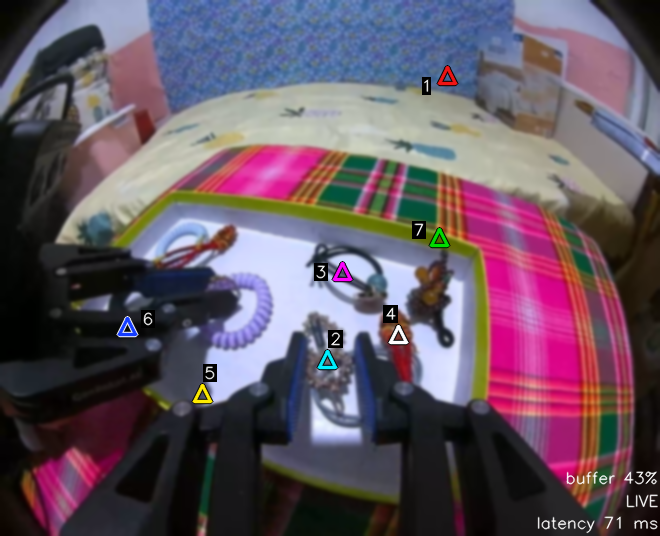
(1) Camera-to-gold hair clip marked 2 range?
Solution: 12.1cm.
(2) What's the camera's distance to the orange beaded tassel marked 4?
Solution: 12.6cm.
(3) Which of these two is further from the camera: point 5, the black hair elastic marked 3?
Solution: The black hair elastic marked 3.
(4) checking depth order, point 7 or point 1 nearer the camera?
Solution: Point 7.
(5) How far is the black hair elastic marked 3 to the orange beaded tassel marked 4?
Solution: 6.2cm.
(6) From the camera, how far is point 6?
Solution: 8.2cm.
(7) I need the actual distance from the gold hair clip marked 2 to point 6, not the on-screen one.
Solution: 9.6cm.
